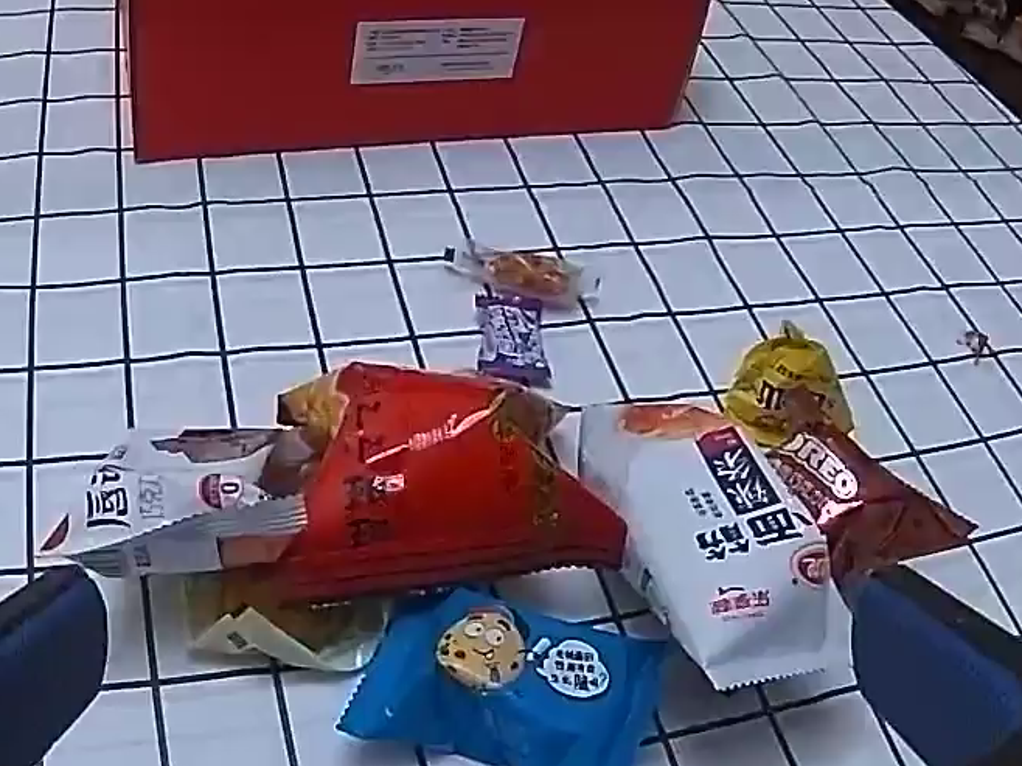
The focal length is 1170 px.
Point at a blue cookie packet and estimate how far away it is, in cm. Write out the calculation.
Position in the image: (511, 687)
Edge pixels: (379, 637), (643, 743)
Span in pixels = √((643 - 379)² + (743 - 637)²) = 284 px
Real span ≈ 8.2 cm
Depth = focal length · real span / span in pixels = 1170 · 8.2 / 284 = 33.8 cm
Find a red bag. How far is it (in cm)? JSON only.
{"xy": [449, 493], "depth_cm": 33.4}
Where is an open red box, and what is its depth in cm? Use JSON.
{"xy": [418, 42], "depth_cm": 52.0}
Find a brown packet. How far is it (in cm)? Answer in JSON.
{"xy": [869, 508], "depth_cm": 34.8}
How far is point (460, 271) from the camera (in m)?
0.498
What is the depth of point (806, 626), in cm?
31.4
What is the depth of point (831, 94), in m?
0.666
